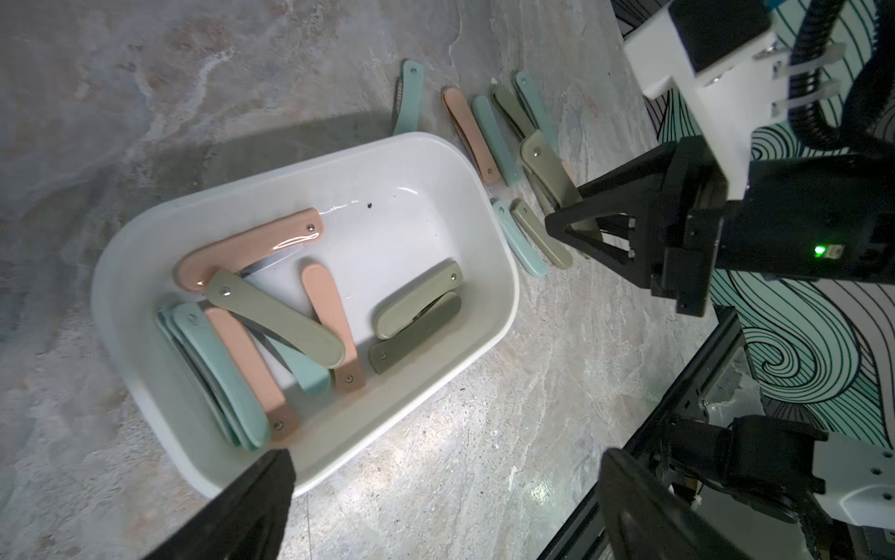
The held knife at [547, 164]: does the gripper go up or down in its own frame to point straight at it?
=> Up
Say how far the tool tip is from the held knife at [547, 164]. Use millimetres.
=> Approx. 217 mm
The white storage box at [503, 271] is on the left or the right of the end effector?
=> Right
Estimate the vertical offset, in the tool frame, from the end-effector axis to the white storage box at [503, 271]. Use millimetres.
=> 24 mm down
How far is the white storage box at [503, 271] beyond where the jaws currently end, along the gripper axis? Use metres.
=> Approx. 0.183 m
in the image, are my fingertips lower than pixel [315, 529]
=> No
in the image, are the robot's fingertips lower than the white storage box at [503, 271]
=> Yes
